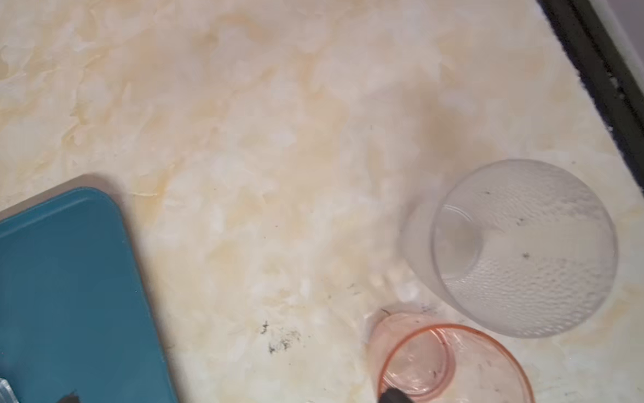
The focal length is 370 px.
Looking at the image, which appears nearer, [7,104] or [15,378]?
[15,378]

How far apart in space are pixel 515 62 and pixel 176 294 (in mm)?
297

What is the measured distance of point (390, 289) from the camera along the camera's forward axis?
0.287 m

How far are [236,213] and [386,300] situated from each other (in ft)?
0.411

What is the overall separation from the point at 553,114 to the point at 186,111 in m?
0.267

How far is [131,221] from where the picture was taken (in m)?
0.276

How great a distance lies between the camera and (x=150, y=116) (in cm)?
28.5

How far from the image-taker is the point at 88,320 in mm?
262

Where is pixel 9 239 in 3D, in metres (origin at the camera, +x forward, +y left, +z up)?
(0.263, 0.266, -0.031)

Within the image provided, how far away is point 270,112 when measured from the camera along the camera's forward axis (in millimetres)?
292

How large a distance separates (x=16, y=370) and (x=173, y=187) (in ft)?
0.639

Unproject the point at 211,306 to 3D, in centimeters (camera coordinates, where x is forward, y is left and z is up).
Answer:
(27.6, 8.7, -7.7)

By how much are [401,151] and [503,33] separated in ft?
0.349

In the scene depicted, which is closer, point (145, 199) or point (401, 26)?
point (145, 199)

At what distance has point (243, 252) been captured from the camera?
28.1 cm

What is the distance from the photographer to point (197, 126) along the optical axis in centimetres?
28.7

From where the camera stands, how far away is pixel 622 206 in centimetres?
30.2

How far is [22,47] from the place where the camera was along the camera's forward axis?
28.2 centimetres

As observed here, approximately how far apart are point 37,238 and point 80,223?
0.042 metres

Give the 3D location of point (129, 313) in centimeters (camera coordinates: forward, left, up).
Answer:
(26.5, 15.2, -8.4)
